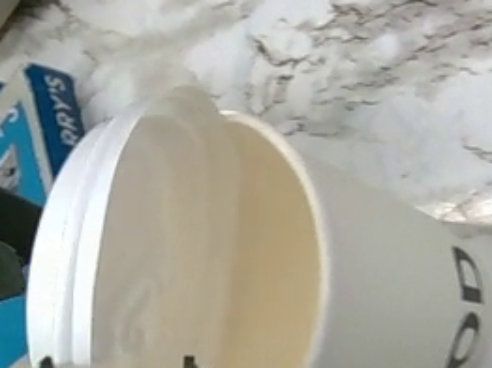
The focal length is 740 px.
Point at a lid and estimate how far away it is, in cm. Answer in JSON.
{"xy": [130, 269], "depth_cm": 15.7}
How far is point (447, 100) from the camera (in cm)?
25.4
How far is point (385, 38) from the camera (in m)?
0.274
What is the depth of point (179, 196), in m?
0.168
